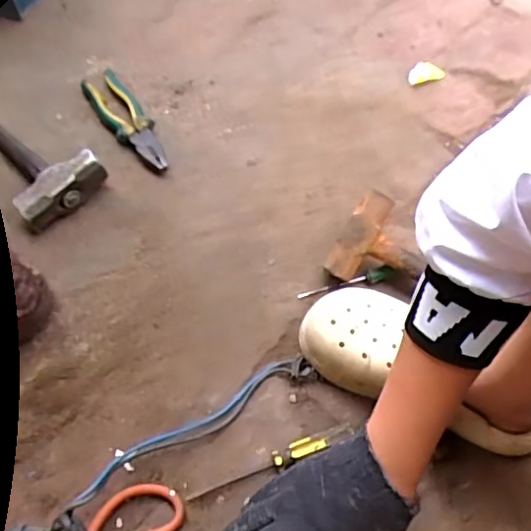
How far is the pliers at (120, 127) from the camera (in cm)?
75.3
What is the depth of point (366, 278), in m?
0.627
